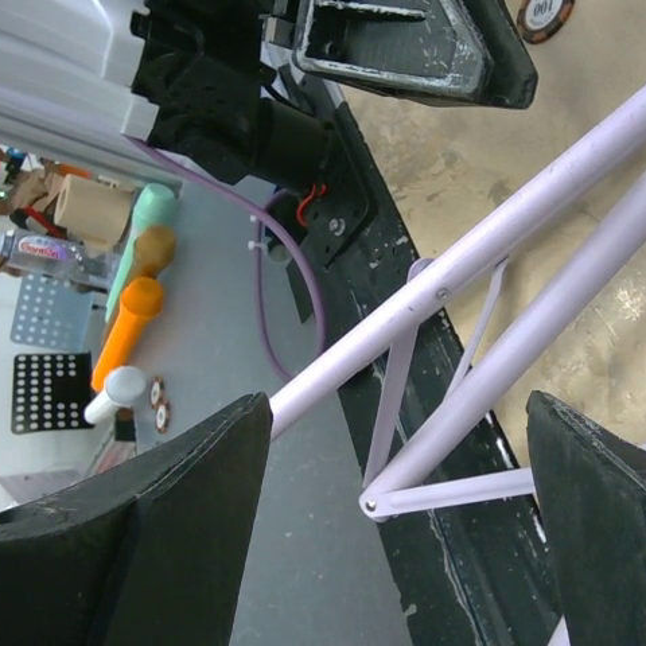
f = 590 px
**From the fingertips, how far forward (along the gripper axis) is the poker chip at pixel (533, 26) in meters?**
0.286

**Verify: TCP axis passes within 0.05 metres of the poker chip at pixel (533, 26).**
no

